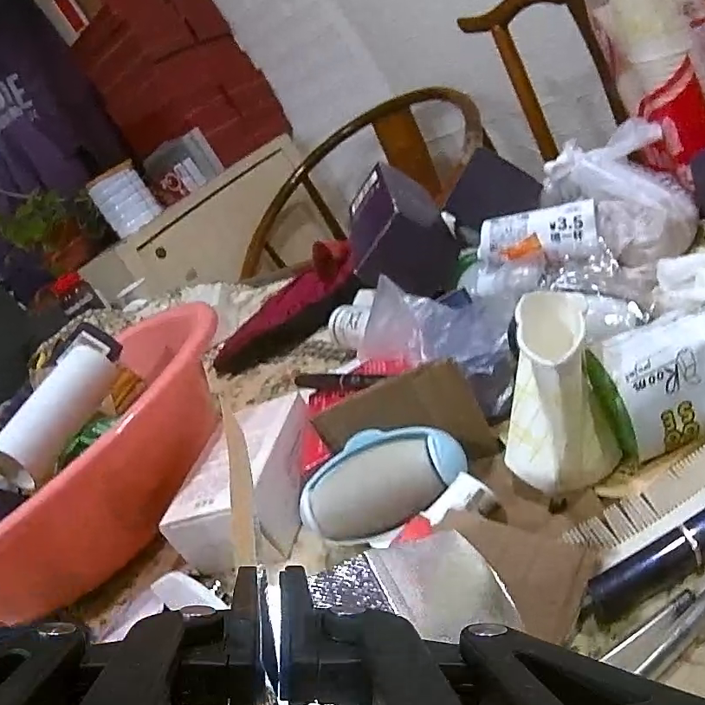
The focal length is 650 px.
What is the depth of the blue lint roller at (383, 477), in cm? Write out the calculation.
Physical size: about 7.8 cm
Endpoints: (319, 536), (438, 428)
Size in the image = sqrt((438 - 319)^2 + (536 - 428)^2) = 161 px
Distance = focal length * physical size / size in the image = 650 * 7.8 / 161 = 31.5 cm
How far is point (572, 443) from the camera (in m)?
0.241
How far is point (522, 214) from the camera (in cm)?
38.9
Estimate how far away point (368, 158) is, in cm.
160.0
